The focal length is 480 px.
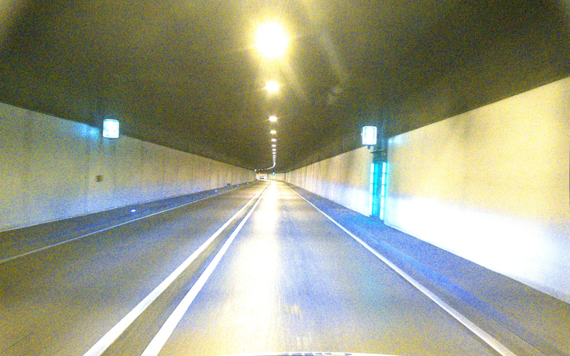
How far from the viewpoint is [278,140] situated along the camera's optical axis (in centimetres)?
4364

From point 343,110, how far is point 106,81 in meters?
13.1

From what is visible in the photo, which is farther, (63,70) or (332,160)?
(332,160)

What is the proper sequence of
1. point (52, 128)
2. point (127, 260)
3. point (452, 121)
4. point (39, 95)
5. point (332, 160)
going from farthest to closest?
point (332, 160), point (52, 128), point (39, 95), point (452, 121), point (127, 260)

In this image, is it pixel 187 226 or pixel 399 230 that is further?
pixel 187 226

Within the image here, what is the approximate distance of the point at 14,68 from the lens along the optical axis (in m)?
10.8

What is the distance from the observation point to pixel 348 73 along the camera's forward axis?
51.5 ft

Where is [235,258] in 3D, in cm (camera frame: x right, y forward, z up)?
(-104, 920, -152)

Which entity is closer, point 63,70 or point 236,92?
point 63,70

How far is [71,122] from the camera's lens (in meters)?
13.9

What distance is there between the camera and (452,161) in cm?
975

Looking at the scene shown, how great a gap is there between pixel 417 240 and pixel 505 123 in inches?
186

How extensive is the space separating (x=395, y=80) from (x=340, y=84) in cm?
345

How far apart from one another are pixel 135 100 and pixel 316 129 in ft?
55.0

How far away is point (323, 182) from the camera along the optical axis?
35.2 meters

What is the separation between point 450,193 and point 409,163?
319cm

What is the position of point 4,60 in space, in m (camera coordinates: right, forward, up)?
(-6.14, 10.32, 2.36)

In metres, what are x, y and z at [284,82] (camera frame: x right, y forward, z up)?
(-0.20, 17.65, 3.27)

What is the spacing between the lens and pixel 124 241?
35.8ft

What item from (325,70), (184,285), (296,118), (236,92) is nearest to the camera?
(184,285)

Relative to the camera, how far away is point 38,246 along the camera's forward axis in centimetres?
981

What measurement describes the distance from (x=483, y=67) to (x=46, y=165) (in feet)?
35.1

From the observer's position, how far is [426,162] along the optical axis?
37.4 ft
